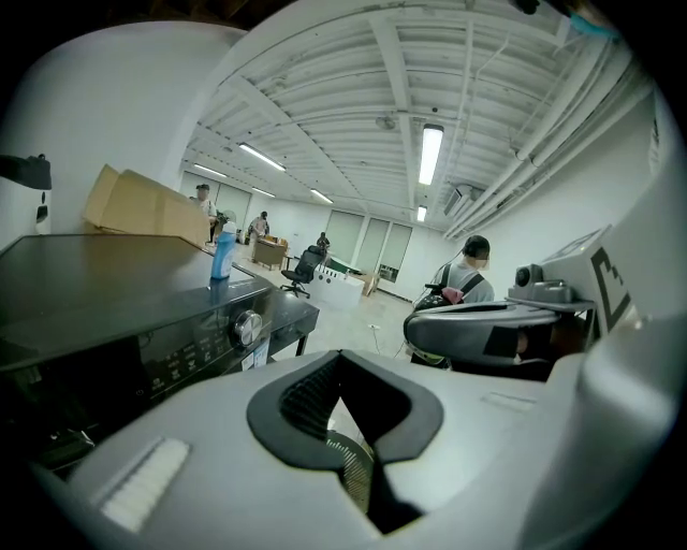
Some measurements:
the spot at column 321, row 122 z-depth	1.80 meters.
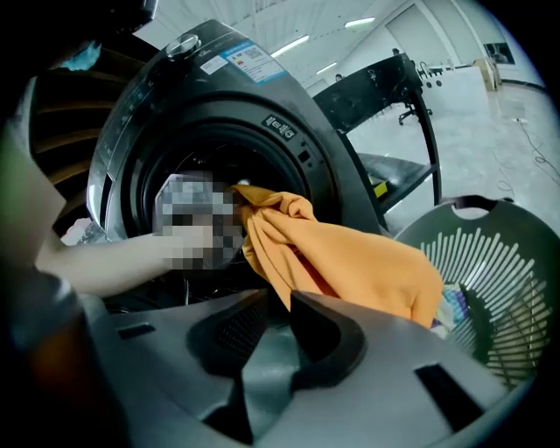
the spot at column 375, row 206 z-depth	0.49 meters.
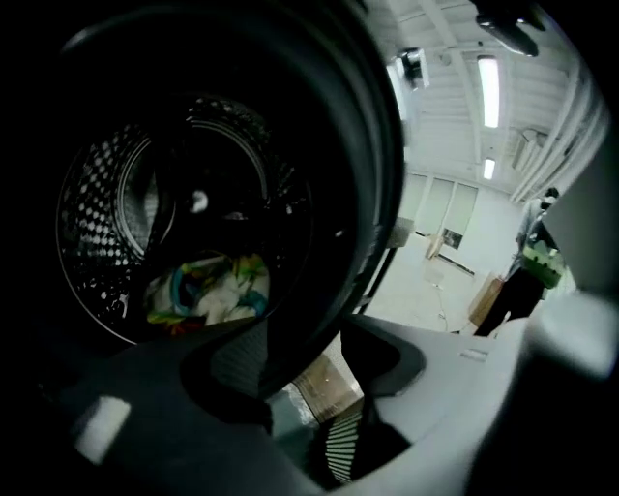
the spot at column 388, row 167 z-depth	0.14 meters.
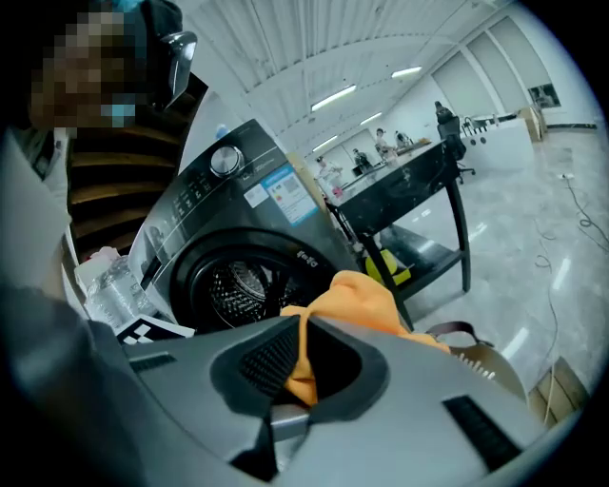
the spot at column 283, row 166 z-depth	0.26 meters.
